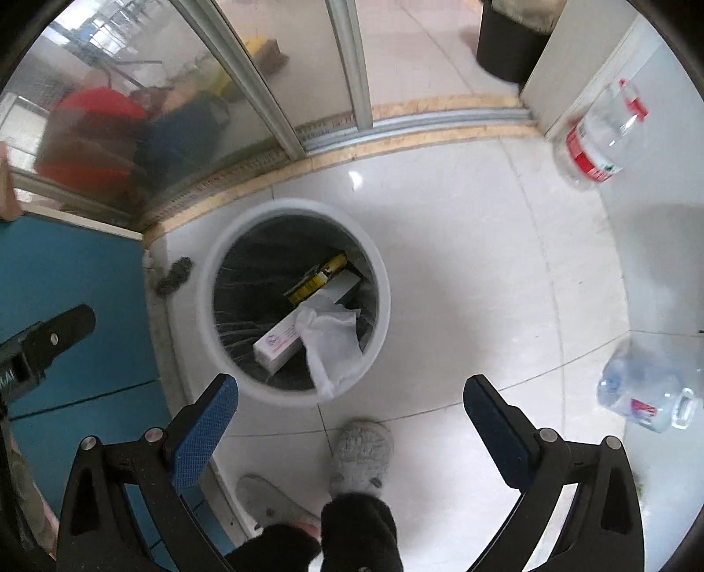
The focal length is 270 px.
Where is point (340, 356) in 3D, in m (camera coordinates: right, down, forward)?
(-0.012, 0.063, 0.298)

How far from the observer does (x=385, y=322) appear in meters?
0.286

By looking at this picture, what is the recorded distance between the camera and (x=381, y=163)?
55.9 centimetres

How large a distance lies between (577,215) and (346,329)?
2.172 feet

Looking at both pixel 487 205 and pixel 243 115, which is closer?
pixel 243 115

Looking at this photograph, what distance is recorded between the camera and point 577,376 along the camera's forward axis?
1.591ft

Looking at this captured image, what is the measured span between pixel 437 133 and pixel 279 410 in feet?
2.467

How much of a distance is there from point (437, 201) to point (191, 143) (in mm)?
545

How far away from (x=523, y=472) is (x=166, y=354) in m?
0.736

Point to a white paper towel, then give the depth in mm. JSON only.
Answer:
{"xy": [335, 348], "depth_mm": 302}

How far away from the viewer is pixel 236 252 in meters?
0.340

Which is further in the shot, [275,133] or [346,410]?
[346,410]

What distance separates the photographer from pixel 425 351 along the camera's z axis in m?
0.538

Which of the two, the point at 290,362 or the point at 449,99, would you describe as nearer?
the point at 290,362

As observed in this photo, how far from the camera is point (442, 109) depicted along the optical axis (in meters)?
0.542

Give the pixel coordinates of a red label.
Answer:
(594, 145)

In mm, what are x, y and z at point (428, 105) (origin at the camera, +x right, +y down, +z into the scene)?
(200, -501, 547)

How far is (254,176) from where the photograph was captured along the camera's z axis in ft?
1.964

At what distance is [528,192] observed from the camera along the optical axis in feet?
1.681
